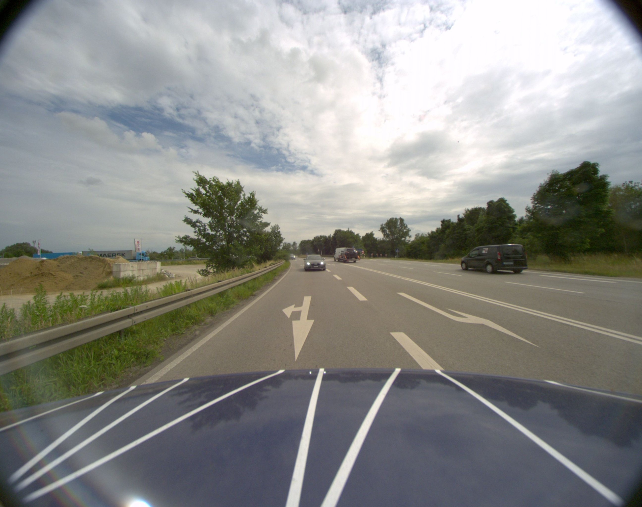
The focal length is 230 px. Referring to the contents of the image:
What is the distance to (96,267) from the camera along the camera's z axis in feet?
84.2

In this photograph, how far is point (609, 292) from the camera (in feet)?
26.2

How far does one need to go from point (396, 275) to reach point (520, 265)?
6.48 m

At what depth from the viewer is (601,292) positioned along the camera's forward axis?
26.3ft

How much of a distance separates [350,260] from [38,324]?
95.0 ft

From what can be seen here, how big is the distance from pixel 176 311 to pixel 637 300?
41.4 feet

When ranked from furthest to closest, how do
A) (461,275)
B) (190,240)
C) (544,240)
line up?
(544,240) → (190,240) → (461,275)

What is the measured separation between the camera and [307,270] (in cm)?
1986

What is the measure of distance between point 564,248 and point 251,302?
25089 mm

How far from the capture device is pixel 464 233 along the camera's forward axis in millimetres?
39337

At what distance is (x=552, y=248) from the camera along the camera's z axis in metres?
19.3

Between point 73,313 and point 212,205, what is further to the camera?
point 212,205

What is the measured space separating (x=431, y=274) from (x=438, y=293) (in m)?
7.34

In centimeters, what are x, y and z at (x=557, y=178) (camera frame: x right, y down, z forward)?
(2024, -665, 1939)

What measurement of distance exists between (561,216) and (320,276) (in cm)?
2062

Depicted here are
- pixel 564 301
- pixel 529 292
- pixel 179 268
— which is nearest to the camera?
pixel 564 301

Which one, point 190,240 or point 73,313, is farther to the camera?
point 190,240

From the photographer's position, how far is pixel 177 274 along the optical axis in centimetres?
3730

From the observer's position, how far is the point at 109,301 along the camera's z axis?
8016 millimetres

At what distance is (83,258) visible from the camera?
26.4 metres

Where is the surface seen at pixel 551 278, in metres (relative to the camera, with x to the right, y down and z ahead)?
(12.01, 1.18, 11.83)

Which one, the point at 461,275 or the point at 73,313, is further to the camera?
the point at 461,275

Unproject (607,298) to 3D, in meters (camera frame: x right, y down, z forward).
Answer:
(9.00, 1.34, 7.12)
